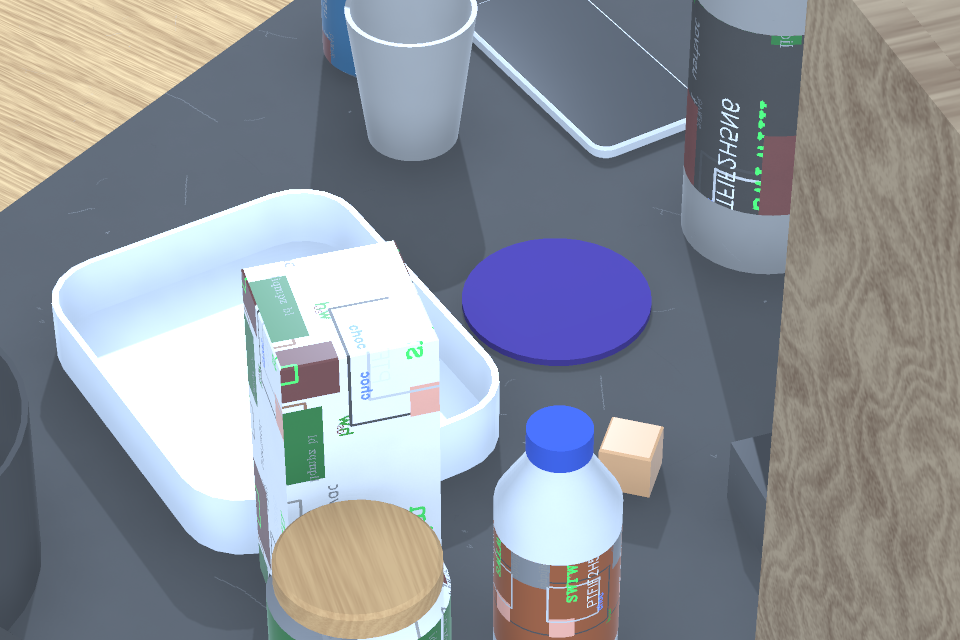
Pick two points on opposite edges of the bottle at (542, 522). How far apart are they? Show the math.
Real size ~ 5.7 cm
Edges: (493, 522), (622, 522)
Apparent size = 622 - 493 = 129 px
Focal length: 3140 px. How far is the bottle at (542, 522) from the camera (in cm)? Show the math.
Distance from the camera = focal length * real size / apparent size = 3140 * 5.7 / 129 = 138.7 cm
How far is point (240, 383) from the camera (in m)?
1.604
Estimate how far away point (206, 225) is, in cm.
165.4
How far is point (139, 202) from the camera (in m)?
1.723
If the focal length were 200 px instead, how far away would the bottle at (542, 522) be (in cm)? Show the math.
Distance from the camera = focal length * real size / apparent size = 200 * 5.7 / 129 = 8.8 cm
